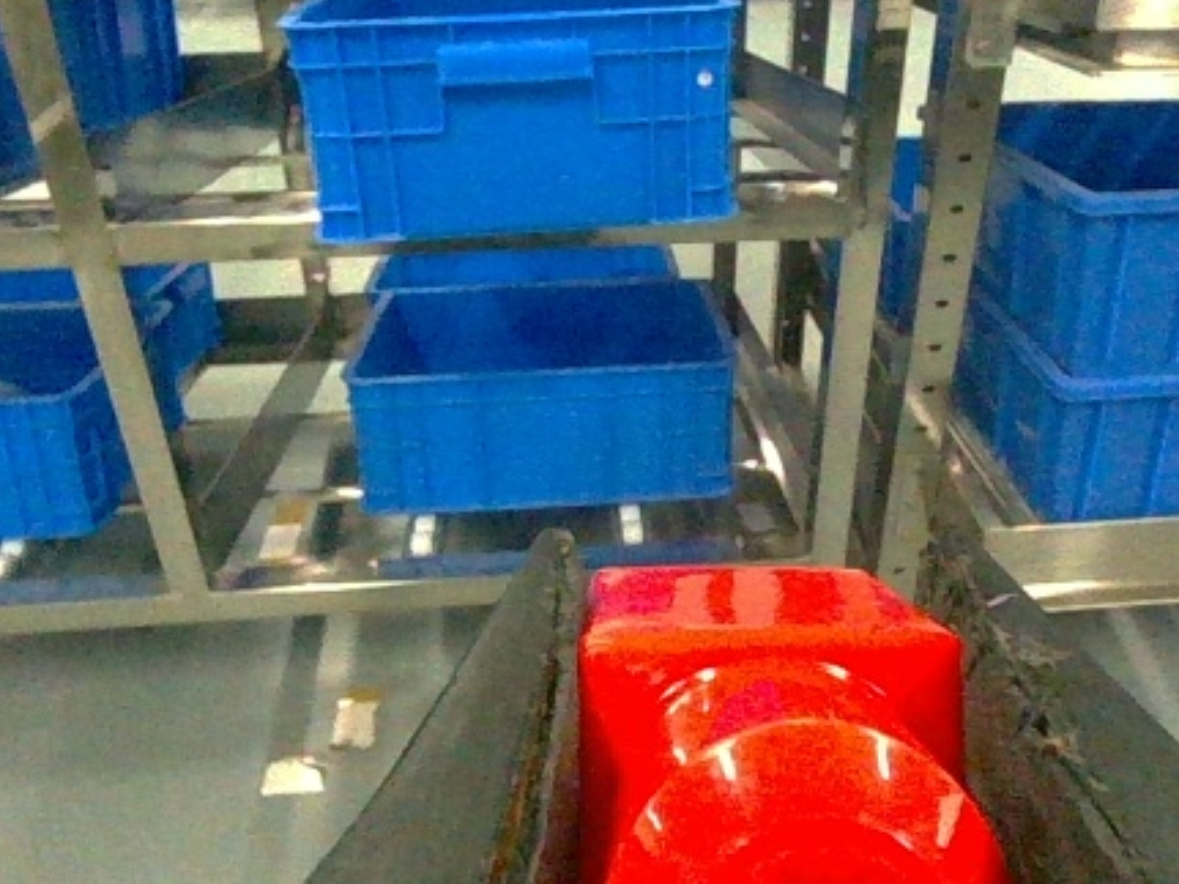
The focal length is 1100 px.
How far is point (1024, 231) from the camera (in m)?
1.065
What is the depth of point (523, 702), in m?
0.076
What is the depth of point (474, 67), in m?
0.761
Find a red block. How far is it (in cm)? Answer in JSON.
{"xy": [764, 781], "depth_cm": 6.8}
